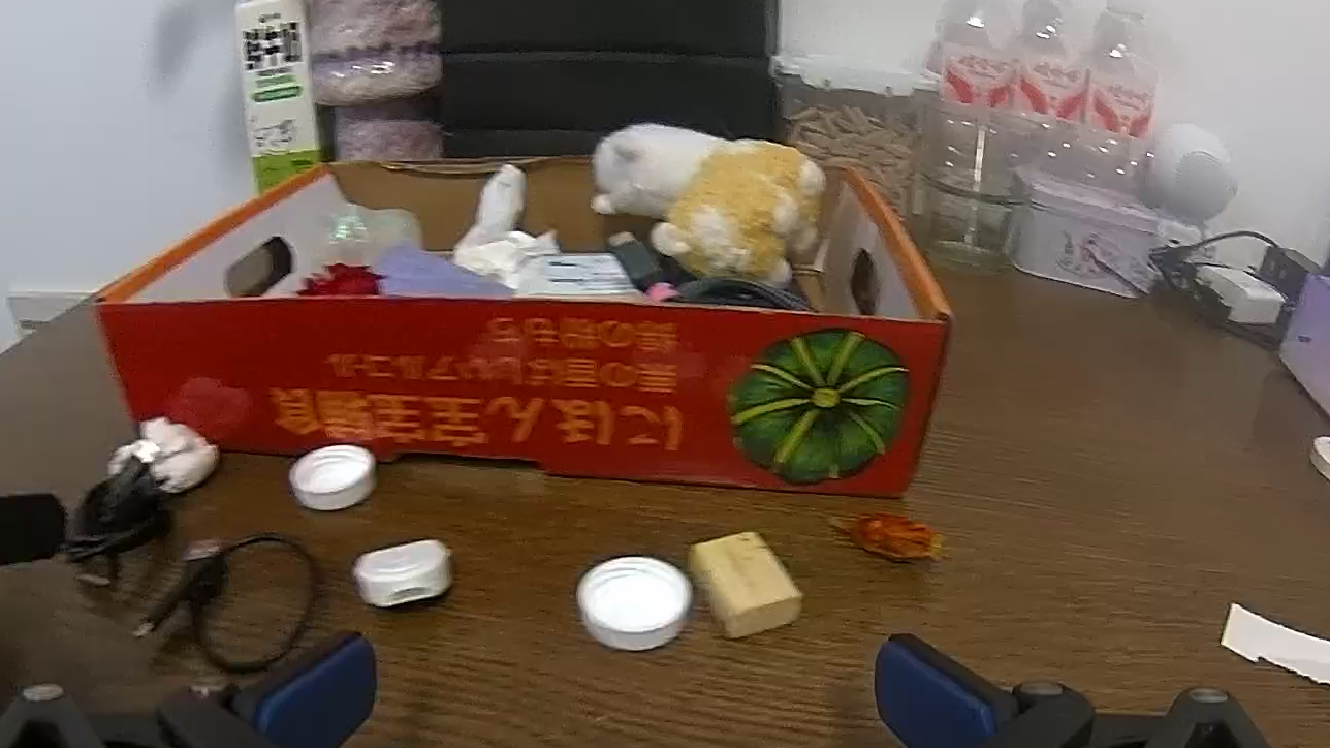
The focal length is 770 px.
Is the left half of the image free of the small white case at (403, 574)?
no
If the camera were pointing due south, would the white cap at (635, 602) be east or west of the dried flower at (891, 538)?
east
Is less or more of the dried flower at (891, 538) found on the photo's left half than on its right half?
less
